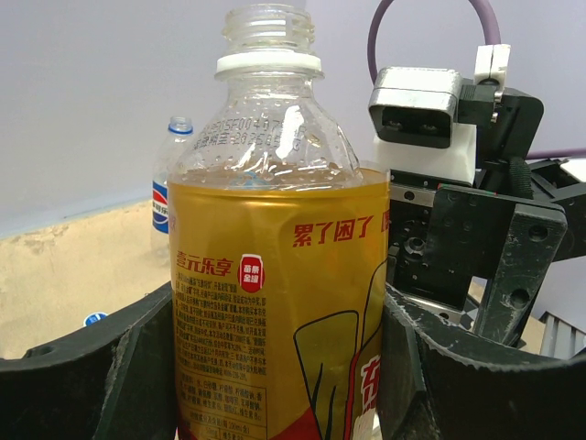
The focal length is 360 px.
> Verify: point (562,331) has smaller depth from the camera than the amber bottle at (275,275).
No.
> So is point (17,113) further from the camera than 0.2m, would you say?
Yes.
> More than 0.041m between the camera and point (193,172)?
Yes.
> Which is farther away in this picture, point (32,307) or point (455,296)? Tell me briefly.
When point (32,307) and point (455,296) are compared by camera distance, the farther is point (32,307).
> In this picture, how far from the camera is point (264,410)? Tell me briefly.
Point (264,410) is at a depth of 0.090m.
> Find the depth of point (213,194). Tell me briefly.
Point (213,194) has a depth from the camera of 0.083m.
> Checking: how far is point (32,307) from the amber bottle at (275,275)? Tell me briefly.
Straight-line distance, point (32,307) to the amber bottle at (275,275): 0.490m.
